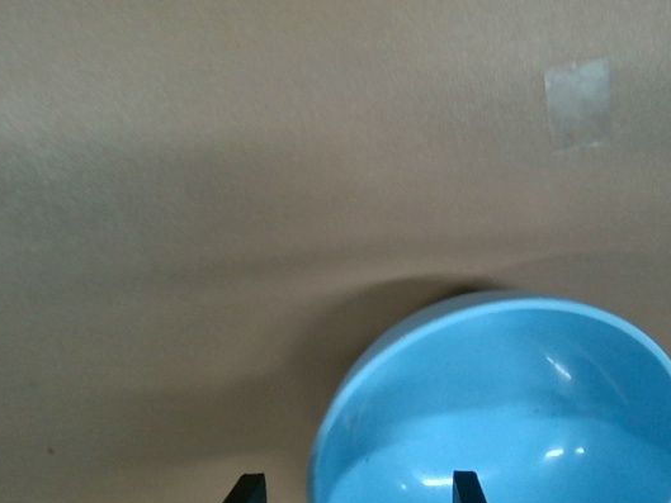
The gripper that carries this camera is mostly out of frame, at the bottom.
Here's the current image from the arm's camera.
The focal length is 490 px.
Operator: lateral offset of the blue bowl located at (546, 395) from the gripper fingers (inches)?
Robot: Right: 2.9 inches.
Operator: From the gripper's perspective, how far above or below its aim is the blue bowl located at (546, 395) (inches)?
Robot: Up: 0.9 inches.
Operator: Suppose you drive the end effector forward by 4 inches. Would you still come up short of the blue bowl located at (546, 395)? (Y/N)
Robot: N.
